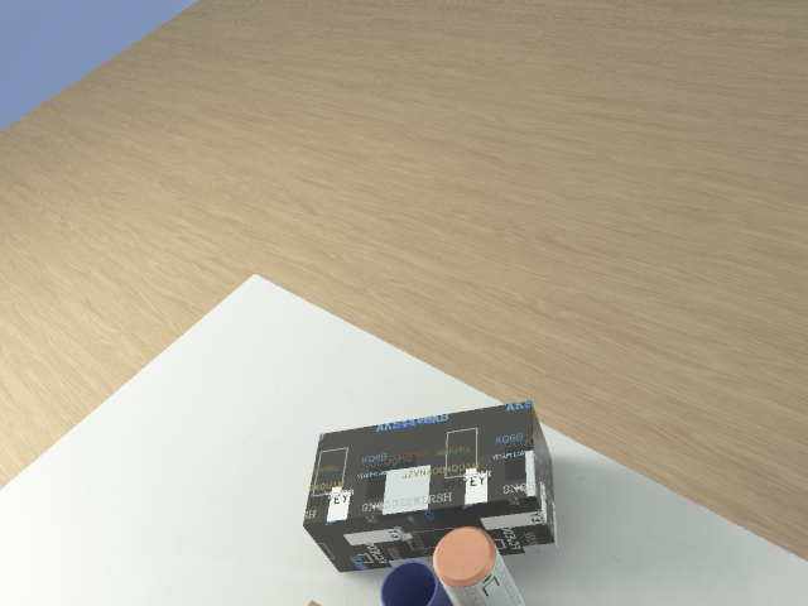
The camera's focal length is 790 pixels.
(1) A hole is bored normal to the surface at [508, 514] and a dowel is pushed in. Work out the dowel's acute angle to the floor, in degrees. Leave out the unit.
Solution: 0
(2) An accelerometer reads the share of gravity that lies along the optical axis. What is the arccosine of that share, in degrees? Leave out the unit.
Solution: 51
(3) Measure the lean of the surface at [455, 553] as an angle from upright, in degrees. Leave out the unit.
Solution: 90
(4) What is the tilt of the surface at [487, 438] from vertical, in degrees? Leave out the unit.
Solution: 90
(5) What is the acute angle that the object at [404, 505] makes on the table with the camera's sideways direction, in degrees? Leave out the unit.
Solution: 5
